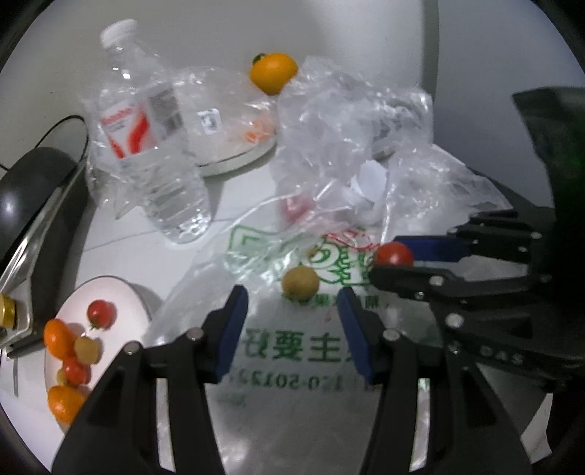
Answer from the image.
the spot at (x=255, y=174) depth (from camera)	29.0 centimeters.
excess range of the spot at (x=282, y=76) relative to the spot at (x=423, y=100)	20.2 centimeters.
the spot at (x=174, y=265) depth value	20.2 centimeters.
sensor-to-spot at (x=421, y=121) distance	14.5 centimeters.
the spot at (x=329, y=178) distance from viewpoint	17.4 centimeters.
